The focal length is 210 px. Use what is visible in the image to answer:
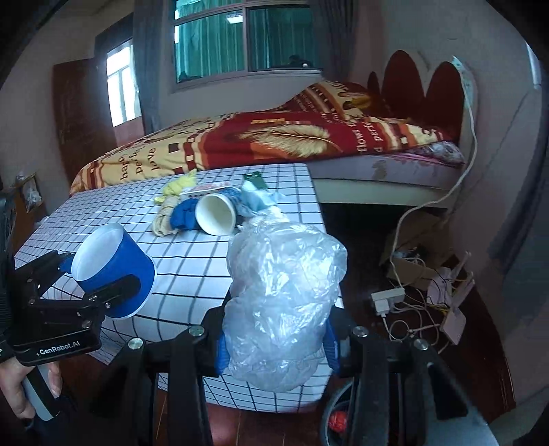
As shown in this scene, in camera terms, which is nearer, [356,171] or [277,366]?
[277,366]

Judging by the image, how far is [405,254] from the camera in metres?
0.820

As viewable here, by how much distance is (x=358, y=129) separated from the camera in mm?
625

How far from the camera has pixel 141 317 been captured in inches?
8.64

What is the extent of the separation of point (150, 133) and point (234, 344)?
2.450 m

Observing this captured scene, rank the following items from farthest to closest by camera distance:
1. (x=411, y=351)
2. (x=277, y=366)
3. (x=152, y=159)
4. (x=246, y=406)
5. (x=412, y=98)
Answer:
(x=412, y=98) > (x=152, y=159) > (x=246, y=406) > (x=277, y=366) > (x=411, y=351)

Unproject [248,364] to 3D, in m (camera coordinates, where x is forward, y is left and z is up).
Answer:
(0.086, 0.014, -0.061)

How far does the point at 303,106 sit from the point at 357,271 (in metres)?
1.282

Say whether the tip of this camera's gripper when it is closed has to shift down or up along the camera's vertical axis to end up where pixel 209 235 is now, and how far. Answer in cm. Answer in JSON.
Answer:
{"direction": "up", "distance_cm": 3.9}

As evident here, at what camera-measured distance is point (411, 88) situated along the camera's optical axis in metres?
0.834

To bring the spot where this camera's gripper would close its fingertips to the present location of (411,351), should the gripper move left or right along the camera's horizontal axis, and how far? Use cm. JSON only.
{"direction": "right", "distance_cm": 5.2}

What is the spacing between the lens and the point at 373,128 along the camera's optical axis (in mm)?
621

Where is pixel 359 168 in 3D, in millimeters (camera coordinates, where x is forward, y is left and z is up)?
(669, -288, 238)

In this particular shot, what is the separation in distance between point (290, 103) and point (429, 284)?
5.537 ft

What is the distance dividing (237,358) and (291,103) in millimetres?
1888

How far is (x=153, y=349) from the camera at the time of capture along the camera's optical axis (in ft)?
0.221

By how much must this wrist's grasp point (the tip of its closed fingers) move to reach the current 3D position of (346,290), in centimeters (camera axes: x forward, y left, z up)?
(63.5, -26.4, -16.8)

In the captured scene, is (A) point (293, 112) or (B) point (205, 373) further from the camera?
(A) point (293, 112)

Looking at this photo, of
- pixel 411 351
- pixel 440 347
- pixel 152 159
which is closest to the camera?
pixel 411 351

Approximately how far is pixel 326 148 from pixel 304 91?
130.0cm

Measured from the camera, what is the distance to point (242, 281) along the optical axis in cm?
9.6

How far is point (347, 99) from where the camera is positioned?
1.141 m

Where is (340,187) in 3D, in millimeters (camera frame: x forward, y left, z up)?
(726, -230, 180)

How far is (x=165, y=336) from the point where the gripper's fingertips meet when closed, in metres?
0.188

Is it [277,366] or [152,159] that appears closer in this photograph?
[277,366]

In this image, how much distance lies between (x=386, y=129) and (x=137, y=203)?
855mm

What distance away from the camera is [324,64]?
1.452 meters
